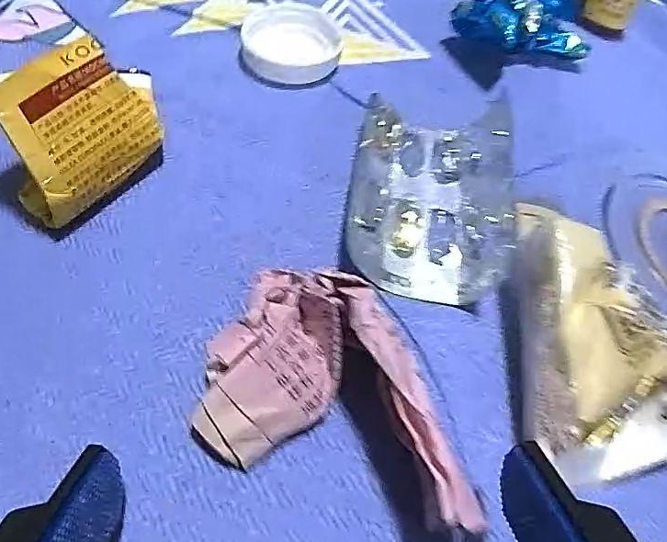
Input: The spot at pixel (x=324, y=222) closer than 0.1m to the lens?
Output: No
Input: What is the depth value of the spot at pixel (x=195, y=539)? Give it in m. Leave out the unit.
Output: 0.115
Input: Guess how far the spot at pixel (x=65, y=266) is from the lens. Give it in m. Leave out the unit.
Output: 0.150
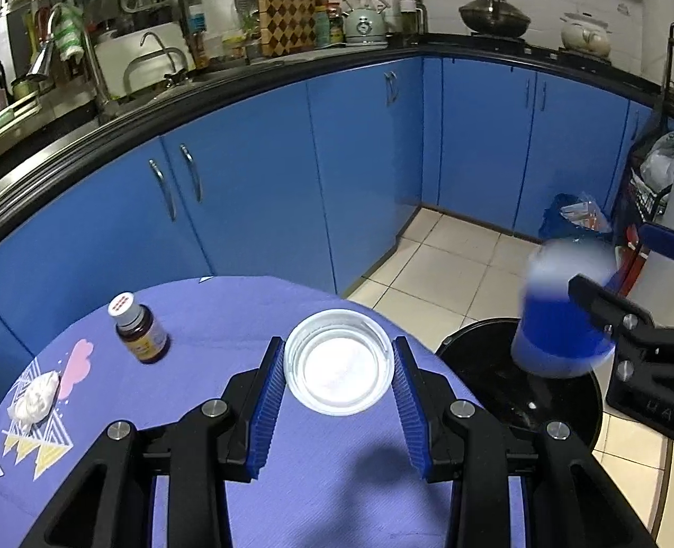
Input: The spot at pixel (x=235, y=492) closer than 0.08m to the lens?
Output: No
Input: What is the depth value of the spot at pixel (x=77, y=279)? Give it in m. Leave out the unit.
Output: 0.378
Input: Guess how far the spot at pixel (x=311, y=29) is from the lens. Give it in m. Leave out the unit.
Output: 1.038
